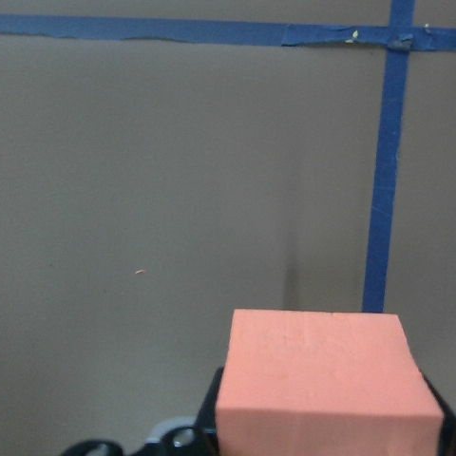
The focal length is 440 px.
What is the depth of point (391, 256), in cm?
20.2
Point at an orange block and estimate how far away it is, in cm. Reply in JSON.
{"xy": [320, 384], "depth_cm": 12.1}
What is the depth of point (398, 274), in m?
0.203
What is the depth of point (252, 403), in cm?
11.5
